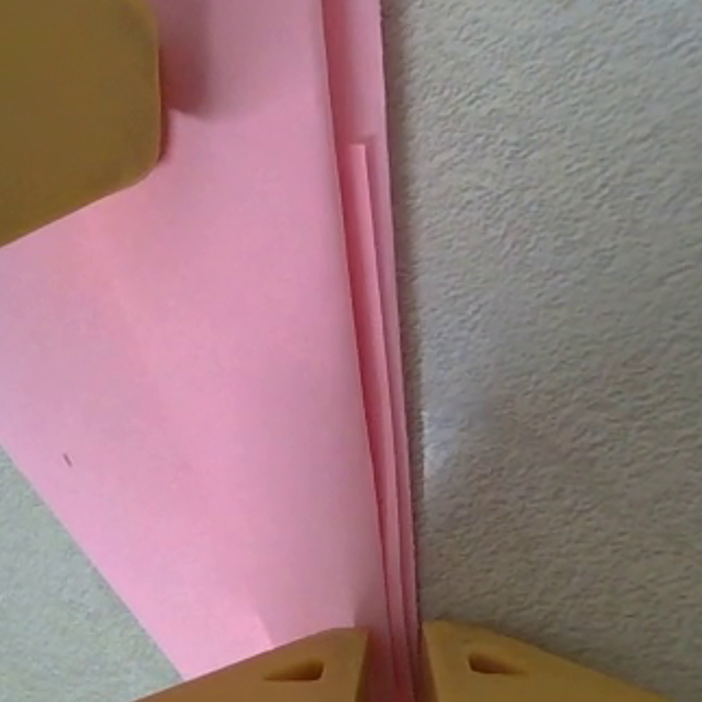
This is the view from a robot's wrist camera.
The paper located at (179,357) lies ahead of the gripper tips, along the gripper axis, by 0.015 m.
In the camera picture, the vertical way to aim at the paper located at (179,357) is up.
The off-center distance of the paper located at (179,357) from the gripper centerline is 0.025 m left.
